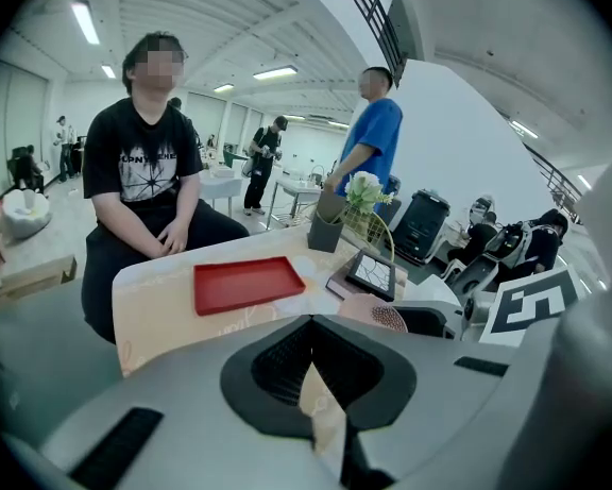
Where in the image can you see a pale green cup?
pale green cup not visible
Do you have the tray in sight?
yes
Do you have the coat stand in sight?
no
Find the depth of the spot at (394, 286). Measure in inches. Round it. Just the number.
13
